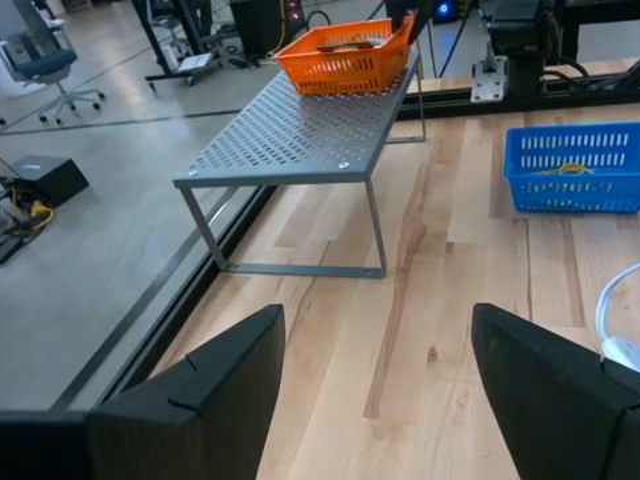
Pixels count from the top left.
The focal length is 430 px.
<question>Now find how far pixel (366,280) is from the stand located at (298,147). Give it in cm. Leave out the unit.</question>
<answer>16.0</answer>
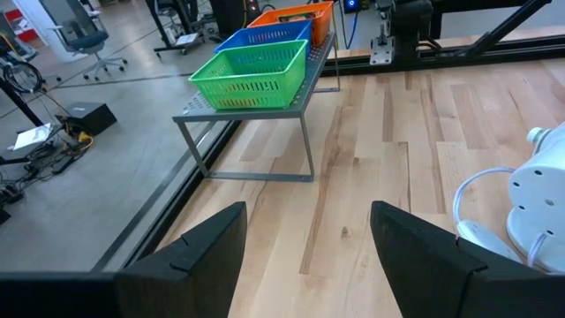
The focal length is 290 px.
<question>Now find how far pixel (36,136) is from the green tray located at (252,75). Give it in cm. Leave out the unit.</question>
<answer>332.4</answer>
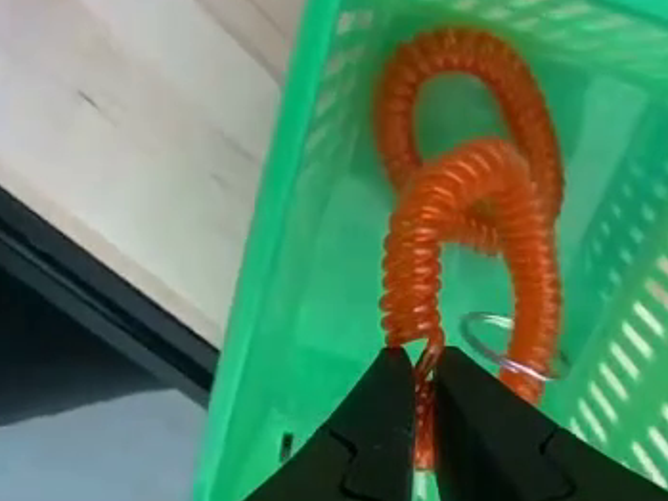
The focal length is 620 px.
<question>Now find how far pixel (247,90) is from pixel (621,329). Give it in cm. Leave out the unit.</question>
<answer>11.9</answer>
